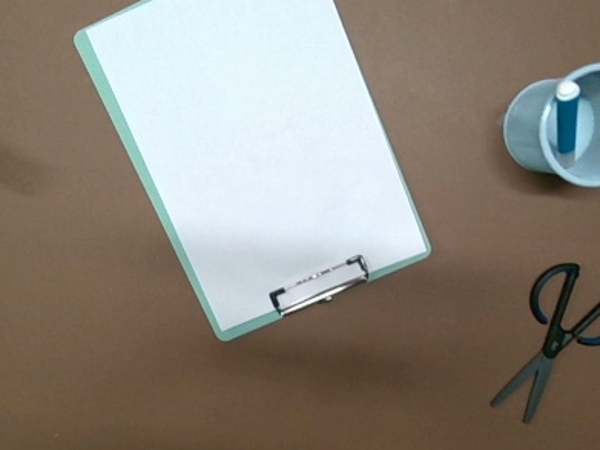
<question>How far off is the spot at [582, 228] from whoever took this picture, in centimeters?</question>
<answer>55.1</answer>
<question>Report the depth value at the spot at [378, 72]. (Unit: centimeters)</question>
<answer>53.9</answer>
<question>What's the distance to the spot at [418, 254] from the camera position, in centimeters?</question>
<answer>55.6</answer>
